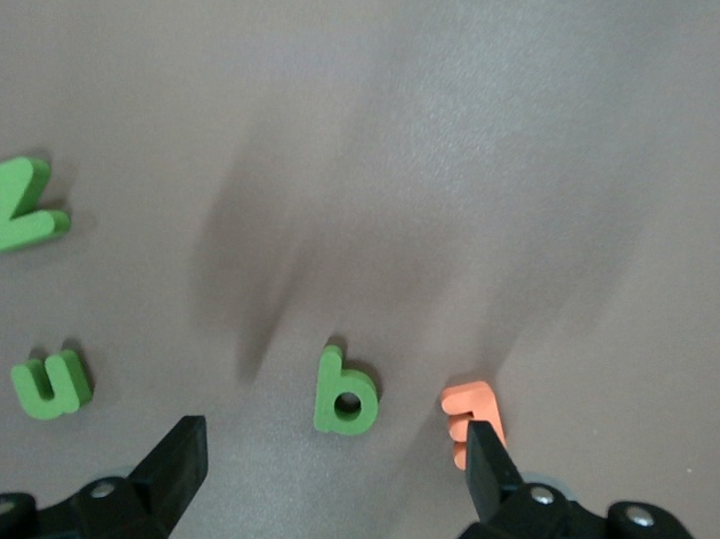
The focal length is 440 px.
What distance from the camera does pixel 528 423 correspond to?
0.574 ft

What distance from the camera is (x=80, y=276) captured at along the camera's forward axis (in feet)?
0.58

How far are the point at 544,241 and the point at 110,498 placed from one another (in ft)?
0.51

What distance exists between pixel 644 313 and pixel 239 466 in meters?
0.17

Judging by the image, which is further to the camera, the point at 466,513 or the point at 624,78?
the point at 466,513

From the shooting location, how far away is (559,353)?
0.17 m

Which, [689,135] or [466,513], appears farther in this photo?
[466,513]

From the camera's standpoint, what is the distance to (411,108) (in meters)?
0.16

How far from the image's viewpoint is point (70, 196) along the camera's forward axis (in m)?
0.17

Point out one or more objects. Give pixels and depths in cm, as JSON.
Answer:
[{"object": "orange letter", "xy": [480, 400], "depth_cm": 16.9}]

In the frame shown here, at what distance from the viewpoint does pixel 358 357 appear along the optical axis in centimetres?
17.5

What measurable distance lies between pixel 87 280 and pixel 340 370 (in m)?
0.11

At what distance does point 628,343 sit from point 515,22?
0.13m

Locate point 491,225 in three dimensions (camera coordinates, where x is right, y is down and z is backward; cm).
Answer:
(4.9, -1.7, -16.6)

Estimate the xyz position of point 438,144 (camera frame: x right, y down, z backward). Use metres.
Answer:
(0.029, -0.046, -0.163)

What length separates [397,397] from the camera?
17.6 centimetres

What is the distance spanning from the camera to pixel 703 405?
0.17m
